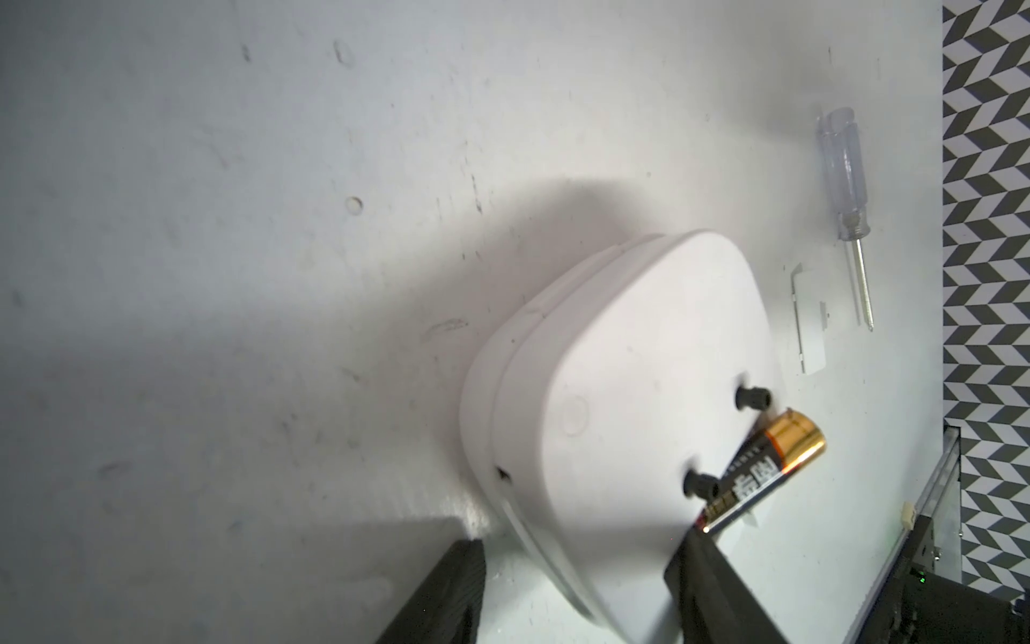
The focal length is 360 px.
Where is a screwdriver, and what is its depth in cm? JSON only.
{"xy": [838, 128], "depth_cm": 22.5}
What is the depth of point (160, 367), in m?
0.064
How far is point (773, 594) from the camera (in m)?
0.198
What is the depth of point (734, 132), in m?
0.162
